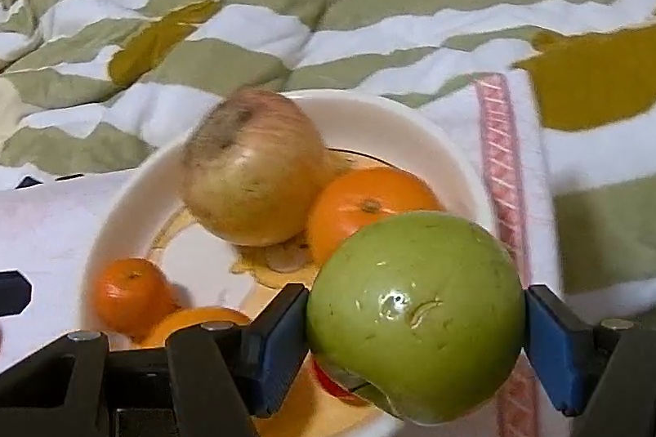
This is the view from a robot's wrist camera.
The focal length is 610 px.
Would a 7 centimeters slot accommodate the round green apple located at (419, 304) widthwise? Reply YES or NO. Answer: YES
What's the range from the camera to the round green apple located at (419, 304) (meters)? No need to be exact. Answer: 0.11 meters
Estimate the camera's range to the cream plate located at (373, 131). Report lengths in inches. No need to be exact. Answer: 12 inches
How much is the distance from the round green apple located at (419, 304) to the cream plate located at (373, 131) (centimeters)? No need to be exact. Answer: 20 centimeters
